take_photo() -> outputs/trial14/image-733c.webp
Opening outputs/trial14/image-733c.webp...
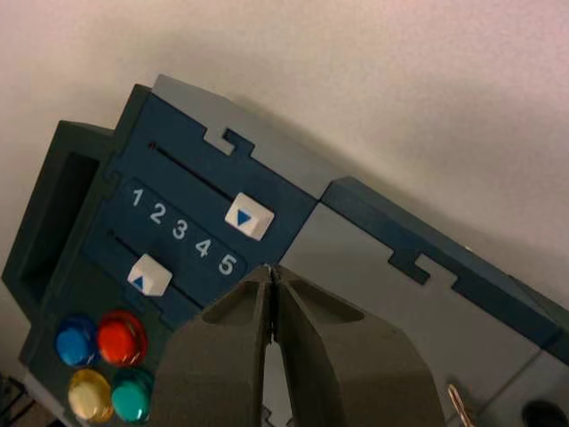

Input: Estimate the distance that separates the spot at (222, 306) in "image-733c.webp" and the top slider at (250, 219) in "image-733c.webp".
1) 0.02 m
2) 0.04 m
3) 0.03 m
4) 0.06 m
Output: 4
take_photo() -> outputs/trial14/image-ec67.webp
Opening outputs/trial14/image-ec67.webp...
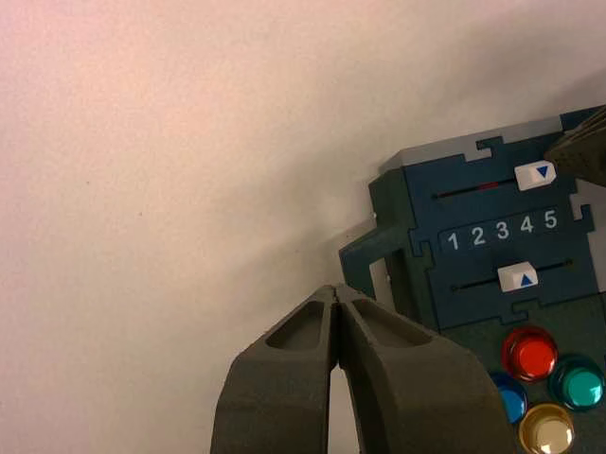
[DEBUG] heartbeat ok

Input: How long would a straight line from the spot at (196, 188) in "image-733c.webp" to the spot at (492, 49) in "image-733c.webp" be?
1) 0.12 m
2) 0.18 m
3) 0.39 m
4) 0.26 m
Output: 2
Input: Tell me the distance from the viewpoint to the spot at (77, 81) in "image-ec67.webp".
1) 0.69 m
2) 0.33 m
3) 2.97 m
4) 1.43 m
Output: 2
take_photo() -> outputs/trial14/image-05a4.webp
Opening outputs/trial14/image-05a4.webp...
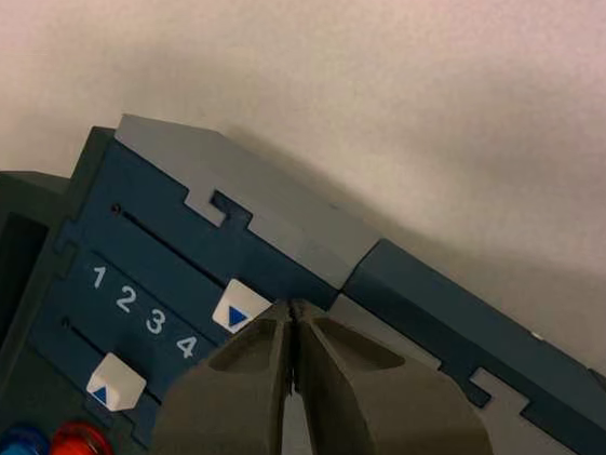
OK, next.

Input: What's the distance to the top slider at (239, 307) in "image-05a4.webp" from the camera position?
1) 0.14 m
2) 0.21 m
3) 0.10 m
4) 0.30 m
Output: 1
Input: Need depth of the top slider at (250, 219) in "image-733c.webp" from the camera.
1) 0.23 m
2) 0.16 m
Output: 2
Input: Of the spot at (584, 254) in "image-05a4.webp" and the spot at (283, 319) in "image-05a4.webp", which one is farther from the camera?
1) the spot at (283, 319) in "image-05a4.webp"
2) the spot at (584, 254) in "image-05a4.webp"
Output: 2
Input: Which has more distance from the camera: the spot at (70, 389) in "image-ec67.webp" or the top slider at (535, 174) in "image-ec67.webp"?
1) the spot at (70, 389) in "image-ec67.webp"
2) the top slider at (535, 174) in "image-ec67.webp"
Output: 1
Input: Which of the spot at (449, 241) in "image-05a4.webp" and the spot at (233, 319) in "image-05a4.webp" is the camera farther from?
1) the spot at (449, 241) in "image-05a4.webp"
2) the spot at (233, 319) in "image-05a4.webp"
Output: 1
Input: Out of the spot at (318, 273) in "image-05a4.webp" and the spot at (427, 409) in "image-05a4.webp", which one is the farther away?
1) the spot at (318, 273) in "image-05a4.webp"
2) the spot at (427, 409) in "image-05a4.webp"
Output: 1
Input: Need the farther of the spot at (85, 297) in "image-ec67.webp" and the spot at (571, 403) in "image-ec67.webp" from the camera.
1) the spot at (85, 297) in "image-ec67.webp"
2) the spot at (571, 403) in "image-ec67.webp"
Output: 1
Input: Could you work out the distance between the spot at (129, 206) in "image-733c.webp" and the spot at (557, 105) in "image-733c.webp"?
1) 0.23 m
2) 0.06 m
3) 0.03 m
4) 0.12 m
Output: 1
